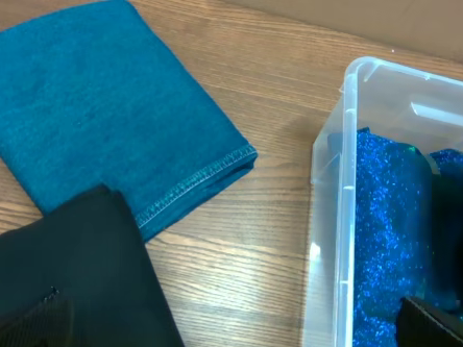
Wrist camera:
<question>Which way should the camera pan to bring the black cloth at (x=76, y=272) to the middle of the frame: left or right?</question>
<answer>left</answer>
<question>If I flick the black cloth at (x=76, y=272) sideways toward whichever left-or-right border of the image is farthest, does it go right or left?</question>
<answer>right</answer>
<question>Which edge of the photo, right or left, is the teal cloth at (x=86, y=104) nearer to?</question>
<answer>left</answer>
